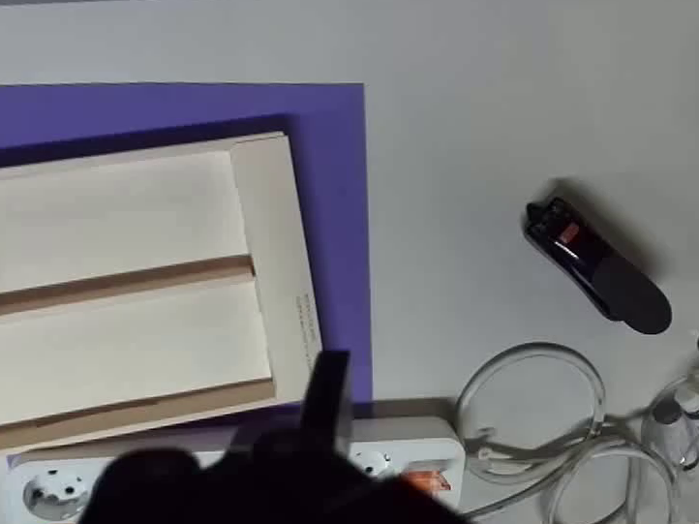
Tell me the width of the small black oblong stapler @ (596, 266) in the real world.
About 3.7 cm
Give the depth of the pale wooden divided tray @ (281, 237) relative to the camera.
About 47.1 cm
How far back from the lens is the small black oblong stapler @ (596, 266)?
About 50.5 cm
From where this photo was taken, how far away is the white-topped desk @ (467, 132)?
About 49.0 cm
